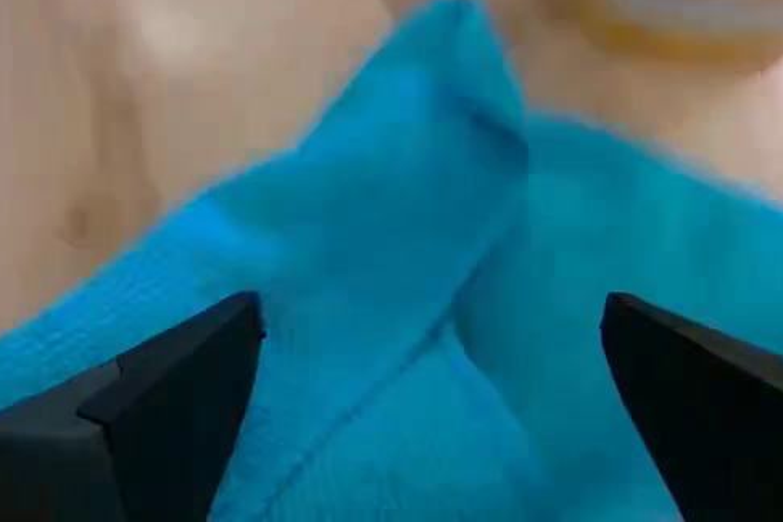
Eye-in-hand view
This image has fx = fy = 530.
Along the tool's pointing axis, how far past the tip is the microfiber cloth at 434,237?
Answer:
1.4 in
